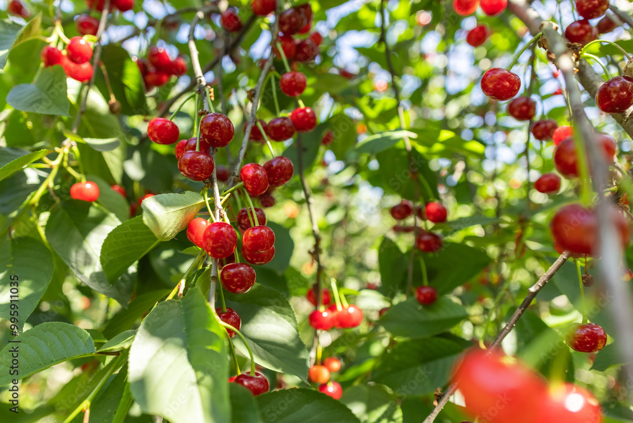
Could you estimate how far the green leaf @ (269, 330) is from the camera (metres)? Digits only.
0.236
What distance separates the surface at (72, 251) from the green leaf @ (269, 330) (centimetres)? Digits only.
12.1
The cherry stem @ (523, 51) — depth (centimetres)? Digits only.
21.9
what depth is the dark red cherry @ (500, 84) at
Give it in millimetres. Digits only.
236
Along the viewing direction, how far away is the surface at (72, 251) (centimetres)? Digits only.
26.6
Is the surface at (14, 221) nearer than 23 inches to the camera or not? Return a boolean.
True
